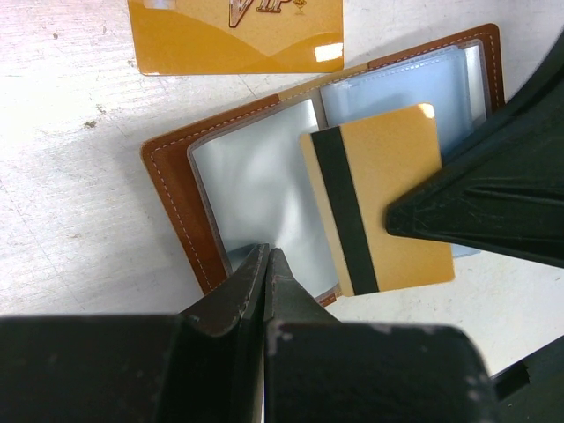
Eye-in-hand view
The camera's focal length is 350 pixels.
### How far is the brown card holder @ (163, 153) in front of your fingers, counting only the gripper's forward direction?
1.7 centimetres.

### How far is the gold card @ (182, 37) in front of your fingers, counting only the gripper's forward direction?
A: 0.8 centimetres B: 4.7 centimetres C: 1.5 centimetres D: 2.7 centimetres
B

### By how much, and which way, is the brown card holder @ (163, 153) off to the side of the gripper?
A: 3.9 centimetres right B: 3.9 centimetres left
B

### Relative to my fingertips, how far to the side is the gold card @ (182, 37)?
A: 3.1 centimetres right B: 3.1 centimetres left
B

